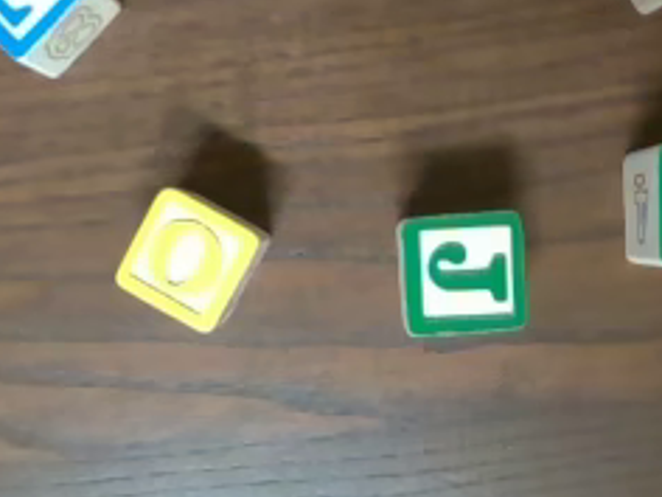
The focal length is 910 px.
Q: Tell me the distance from the viewpoint to the yellow-faced cube at (x=197, y=248).
Options: 23.9 centimeters | 47.9 centimeters | 96.0 centimeters
A: 23.9 centimeters
Q: Ignore everything else; how wide is the yellow-faced cube at (x=197, y=248)?
Options: 3.1 centimeters | 6.6 centimeters | 29.2 centimeters | 13.9 centimeters
A: 3.1 centimeters
